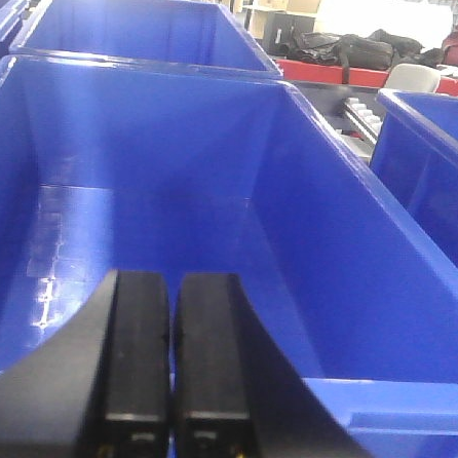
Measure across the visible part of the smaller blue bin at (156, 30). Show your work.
Physical size ≈ 32.9 cm
Opposite edges: (29, 19), (253, 40)
Size in the image = √((253 - 29)² + (40 - 19)²) = 225 px
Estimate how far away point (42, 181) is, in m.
0.650
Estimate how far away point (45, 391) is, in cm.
6.9
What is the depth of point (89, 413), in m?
0.066
